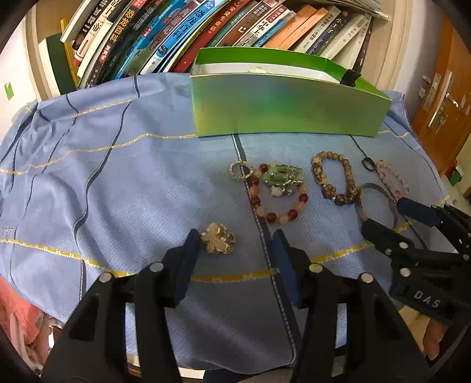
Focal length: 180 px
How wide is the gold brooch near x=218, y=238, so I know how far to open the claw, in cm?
2.2cm

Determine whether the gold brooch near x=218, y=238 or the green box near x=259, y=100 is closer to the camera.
the gold brooch

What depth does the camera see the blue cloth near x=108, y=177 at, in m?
0.159m

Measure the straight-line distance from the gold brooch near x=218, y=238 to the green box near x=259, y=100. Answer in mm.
137mm

